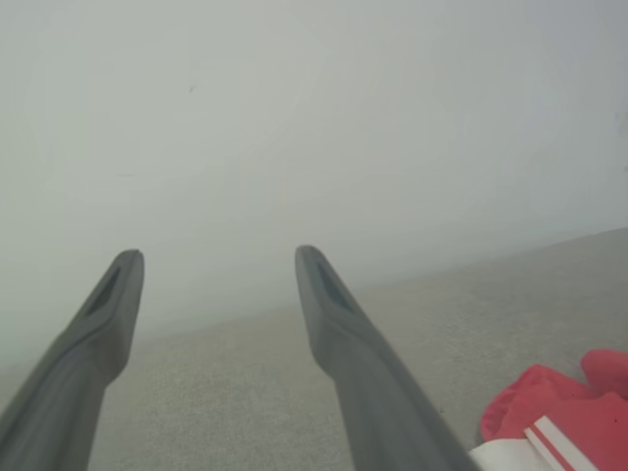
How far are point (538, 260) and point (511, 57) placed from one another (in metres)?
0.307

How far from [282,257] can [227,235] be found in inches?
3.74

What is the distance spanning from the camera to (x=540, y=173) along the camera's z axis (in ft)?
2.338

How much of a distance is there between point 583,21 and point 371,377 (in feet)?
2.558

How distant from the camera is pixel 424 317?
422 millimetres

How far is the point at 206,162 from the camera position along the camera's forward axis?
51.5 centimetres

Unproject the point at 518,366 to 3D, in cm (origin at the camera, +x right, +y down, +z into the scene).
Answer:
(16.3, 10.6, 34.5)

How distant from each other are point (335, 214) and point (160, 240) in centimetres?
26.6

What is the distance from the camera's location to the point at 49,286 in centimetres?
49.3

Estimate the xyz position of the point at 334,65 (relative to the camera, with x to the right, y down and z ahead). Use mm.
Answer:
(26, -232, 534)

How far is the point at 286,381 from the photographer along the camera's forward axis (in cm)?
33.7

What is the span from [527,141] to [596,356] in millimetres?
474

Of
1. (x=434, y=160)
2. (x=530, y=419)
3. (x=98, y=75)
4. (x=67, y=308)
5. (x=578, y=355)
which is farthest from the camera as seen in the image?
(x=434, y=160)

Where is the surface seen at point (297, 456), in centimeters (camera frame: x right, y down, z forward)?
(-1.2, 15.3, 26.9)

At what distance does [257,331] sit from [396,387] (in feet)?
1.186

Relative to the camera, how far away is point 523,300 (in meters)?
0.443

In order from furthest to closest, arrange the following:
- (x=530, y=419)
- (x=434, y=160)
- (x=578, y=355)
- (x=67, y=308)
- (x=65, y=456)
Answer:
(x=434, y=160) → (x=67, y=308) → (x=578, y=355) → (x=530, y=419) → (x=65, y=456)

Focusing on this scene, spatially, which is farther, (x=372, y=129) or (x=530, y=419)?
(x=372, y=129)

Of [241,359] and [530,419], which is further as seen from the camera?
[241,359]

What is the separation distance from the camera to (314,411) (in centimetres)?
30.5

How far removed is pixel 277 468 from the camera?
10.30 inches

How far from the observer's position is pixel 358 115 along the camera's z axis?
1.865 feet

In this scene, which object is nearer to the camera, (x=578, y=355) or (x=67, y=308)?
(x=578, y=355)
